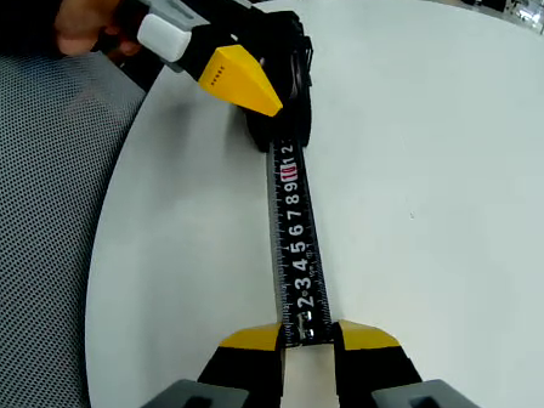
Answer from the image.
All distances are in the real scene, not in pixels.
(1) Compute the norm of the vector from pixel [434, 377] to pixel [245, 141]. Reply in plain English.
Solution: Just about 20.6 cm.
(2) Say the depth of pixel [459, 136]. Reply in plain English.
Solution: Pixel [459, 136] sits about 16.6 cm away.
(3) Give me the range from the camera to pixel [245, 141]. Reply in plain English.
Solution: It's roughly 19.8 cm from the lens.
(4) Depth of pixel [343, 253] from the viewer? Reply in plain English.
Solution: Roughly 14.2 cm.
(5) Which one is farther, camera-wise: pixel [434, 377] or pixel [503, 145]? Reply in plain English.
Solution: I'd go with pixel [503, 145].
(6) Tell me how far into the scene pixel [187, 344] sits, measured from the camera. Reply in plain English.
Solution: About 13.1 cm.
